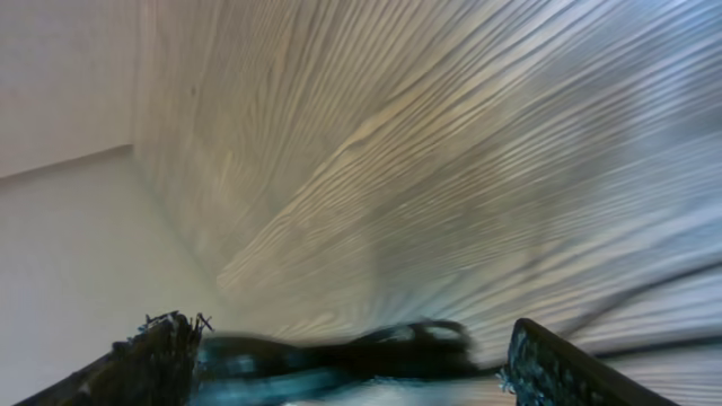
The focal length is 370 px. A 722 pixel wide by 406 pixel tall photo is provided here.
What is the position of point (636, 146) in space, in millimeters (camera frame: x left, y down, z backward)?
(-158, -31, -206)

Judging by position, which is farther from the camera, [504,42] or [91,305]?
[91,305]

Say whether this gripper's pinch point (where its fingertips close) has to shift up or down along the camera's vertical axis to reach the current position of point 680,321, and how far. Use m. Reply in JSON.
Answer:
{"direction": "down", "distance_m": 0.042}

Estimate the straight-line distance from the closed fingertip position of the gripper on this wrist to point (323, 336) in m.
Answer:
0.545

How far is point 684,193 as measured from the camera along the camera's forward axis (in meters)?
0.200

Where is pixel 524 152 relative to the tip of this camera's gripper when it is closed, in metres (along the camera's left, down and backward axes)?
(-0.114, -0.068, -0.155)

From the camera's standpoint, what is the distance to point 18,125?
2.020 feet

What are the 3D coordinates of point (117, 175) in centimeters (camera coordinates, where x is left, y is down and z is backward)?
(58.4, -6.3, -88.4)

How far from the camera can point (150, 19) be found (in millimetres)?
532

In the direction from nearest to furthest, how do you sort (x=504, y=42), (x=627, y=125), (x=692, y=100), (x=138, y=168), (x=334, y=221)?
(x=692, y=100), (x=627, y=125), (x=504, y=42), (x=334, y=221), (x=138, y=168)

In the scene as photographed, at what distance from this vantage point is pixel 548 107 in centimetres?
22.7

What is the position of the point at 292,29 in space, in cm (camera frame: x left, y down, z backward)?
(6.2, -16.2, -34.6)

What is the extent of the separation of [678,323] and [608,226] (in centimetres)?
7.5

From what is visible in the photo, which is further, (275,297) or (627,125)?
(275,297)

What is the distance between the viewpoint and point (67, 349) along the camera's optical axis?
0.725 metres

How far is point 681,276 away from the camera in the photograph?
21.9cm

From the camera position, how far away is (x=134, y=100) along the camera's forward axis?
72.4 cm

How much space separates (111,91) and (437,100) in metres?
0.654

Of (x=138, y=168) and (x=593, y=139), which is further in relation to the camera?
(x=138, y=168)

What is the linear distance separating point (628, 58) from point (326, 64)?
9.06 inches

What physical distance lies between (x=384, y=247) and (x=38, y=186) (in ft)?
2.713

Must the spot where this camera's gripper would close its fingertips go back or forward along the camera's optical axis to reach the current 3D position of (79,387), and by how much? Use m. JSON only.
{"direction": "back", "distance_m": 0.037}

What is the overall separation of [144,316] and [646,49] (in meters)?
0.946

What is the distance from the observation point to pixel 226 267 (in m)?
0.787

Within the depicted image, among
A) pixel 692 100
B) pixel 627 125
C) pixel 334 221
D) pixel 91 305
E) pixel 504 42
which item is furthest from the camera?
pixel 91 305

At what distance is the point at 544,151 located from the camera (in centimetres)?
24.1

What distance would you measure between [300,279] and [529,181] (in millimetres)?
396
